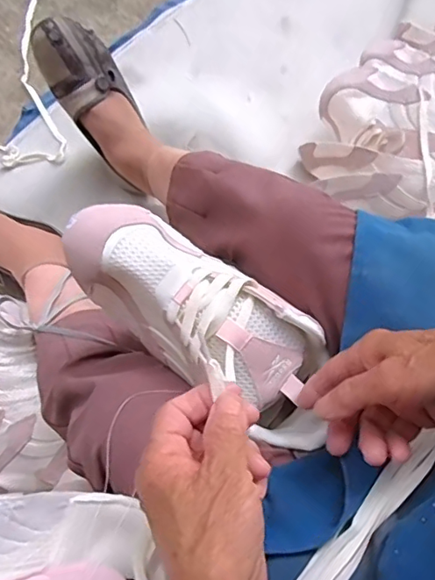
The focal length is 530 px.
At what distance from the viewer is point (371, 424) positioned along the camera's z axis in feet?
1.128

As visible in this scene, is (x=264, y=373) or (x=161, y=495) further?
(x=264, y=373)

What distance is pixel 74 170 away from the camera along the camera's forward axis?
814 millimetres

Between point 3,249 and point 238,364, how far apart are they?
441 mm

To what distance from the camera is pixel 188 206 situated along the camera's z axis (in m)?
0.592

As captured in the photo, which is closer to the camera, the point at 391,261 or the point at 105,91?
the point at 391,261

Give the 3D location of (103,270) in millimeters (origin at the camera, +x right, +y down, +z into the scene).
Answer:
(-81, -12, 387)

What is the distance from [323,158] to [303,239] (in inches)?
14.57

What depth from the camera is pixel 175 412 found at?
287 millimetres

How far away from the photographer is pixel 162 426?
0.281m

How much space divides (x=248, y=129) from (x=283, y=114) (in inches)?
2.47

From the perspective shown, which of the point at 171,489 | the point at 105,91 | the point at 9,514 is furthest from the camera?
the point at 105,91

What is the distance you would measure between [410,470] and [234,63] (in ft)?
2.382

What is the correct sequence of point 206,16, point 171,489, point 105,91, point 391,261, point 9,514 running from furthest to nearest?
point 206,16 > point 105,91 > point 391,261 > point 9,514 > point 171,489

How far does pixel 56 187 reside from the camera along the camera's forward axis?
0.807 meters

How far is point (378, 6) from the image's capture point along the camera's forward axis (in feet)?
3.039

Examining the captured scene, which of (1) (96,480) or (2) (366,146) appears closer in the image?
(1) (96,480)

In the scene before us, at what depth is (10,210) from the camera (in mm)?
800

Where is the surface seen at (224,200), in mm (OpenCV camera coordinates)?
(8, -82, 510)

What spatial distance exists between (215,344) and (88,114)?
0.442 m

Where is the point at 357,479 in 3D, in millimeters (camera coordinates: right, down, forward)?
(95, 129, 344)

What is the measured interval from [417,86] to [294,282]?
433 millimetres

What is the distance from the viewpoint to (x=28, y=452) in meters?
0.569
